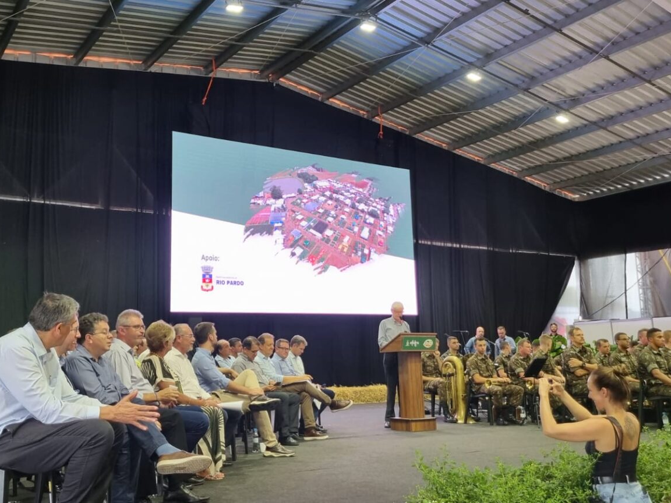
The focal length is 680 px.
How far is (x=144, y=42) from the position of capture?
912 cm

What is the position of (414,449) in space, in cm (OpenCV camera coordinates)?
(67, 168, 579)

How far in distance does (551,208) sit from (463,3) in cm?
776

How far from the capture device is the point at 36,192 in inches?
335

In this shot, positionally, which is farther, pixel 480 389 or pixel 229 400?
pixel 480 389

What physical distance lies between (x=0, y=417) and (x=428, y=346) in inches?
211

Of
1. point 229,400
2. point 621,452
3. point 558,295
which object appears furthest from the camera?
point 558,295

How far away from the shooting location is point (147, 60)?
9509 mm

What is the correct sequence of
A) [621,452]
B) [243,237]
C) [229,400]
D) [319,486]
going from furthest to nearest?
[243,237], [229,400], [319,486], [621,452]

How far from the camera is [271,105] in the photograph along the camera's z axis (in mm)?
11011

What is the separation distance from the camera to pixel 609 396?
2816mm

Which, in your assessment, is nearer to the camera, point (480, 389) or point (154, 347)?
point (154, 347)

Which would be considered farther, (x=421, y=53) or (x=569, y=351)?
(x=421, y=53)

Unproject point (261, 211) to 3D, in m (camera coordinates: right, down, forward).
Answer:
(-1.11, -0.60, 10.06)

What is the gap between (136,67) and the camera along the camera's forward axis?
9584 mm

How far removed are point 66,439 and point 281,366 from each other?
16.3 ft

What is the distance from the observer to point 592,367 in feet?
25.3

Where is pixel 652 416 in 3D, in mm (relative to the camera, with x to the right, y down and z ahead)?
(3742, 1954, 8239)

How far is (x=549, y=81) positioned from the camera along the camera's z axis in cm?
1058

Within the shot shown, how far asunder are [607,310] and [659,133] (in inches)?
188

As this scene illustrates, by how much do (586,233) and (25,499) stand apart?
14637 millimetres

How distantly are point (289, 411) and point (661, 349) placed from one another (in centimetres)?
418

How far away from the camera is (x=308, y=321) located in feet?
35.9
